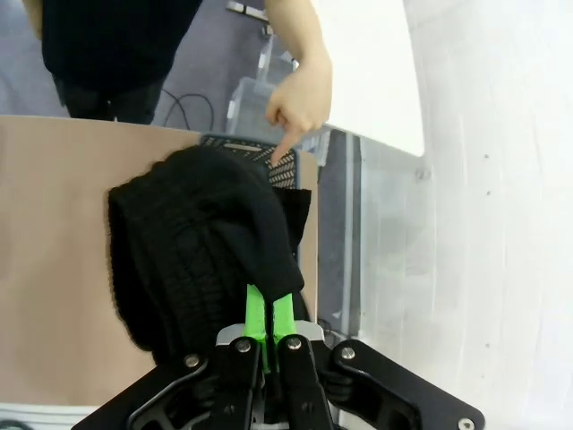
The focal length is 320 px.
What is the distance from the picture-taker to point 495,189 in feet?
4.33

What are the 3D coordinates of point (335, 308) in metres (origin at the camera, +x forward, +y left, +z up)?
(2.011, -0.310, -0.556)

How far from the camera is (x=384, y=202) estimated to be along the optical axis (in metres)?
1.93

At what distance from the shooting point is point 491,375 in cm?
122.0

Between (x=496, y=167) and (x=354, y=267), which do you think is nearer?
(x=496, y=167)

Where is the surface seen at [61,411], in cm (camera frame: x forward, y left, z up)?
(49.3, 48.7, -41.2)

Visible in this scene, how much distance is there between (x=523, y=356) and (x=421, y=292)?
2.240 ft

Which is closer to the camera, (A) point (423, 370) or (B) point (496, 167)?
(B) point (496, 167)

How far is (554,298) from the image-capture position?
3.363 ft

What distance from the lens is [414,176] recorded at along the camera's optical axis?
173.6cm

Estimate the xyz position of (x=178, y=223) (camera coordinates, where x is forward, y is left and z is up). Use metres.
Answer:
(0.146, 0.050, -0.001)

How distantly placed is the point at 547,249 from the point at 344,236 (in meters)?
1.26

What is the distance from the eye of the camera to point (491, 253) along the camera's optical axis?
4.327 feet

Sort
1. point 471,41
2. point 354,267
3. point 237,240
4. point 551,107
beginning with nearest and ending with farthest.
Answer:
point 237,240
point 551,107
point 471,41
point 354,267

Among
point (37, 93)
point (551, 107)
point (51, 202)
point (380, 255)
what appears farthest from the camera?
point (380, 255)

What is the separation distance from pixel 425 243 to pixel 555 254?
730 millimetres

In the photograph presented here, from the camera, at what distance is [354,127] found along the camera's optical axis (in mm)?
958

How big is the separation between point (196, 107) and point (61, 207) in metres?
1.21

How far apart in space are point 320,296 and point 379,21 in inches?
60.30

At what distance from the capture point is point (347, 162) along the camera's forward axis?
2.15 m

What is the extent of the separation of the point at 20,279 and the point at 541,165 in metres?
1.81

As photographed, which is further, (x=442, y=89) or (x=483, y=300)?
(x=442, y=89)

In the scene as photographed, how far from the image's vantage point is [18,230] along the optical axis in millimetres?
476
